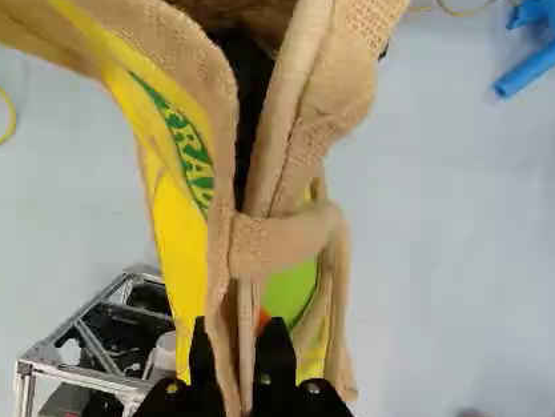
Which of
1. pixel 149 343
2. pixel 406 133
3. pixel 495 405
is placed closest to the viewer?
pixel 149 343

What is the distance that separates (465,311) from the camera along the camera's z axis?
1.114 metres

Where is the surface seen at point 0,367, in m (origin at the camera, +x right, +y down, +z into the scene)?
(-0.990, 0.560, 0.950)

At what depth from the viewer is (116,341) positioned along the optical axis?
0.581 meters

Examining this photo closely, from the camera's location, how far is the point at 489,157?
1.065 m

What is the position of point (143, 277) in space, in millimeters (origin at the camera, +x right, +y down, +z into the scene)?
(-400, 204, 885)

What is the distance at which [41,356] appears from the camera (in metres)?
0.430

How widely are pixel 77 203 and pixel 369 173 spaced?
902 mm

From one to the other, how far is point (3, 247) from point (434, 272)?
141.3cm

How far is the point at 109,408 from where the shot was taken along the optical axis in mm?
596

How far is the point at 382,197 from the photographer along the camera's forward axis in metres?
1.040

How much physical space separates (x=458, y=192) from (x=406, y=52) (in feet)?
1.443

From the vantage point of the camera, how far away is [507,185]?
3.550 feet

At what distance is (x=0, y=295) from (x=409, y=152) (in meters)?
1.395

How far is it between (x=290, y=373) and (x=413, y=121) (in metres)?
1.016

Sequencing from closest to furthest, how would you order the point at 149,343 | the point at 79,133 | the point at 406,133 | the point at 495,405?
1. the point at 149,343
2. the point at 79,133
3. the point at 406,133
4. the point at 495,405

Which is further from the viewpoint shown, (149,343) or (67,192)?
(67,192)

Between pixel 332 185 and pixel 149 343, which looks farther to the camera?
pixel 332 185

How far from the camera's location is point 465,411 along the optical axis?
1.157m

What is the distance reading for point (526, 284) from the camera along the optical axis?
1129 millimetres

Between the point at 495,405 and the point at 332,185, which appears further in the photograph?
the point at 495,405

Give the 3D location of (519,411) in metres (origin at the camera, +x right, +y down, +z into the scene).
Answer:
(0.912, 0.762, 1.184)

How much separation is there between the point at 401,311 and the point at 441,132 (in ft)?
1.879
